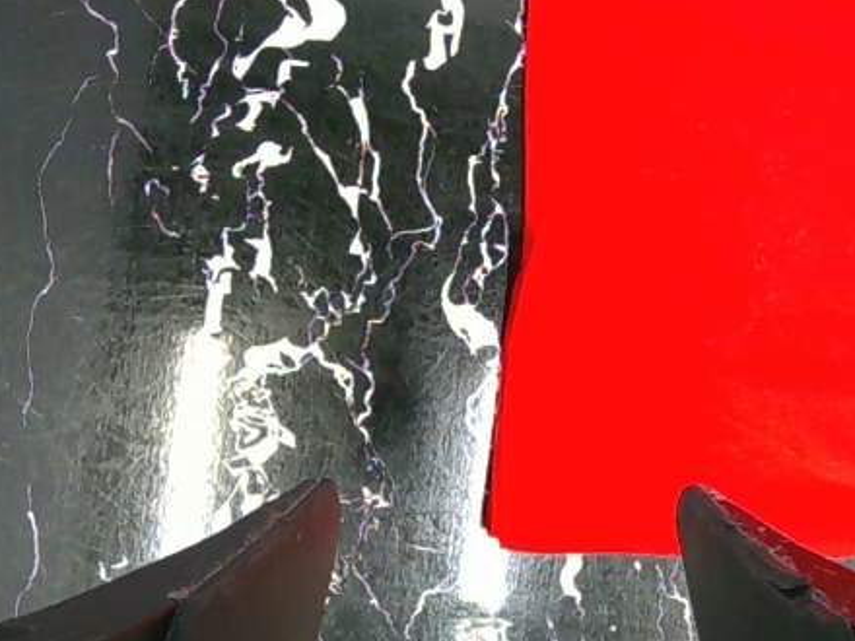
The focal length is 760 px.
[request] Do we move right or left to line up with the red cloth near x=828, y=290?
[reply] Pretty sure it's right.
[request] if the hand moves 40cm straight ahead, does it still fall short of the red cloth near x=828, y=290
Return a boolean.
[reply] false
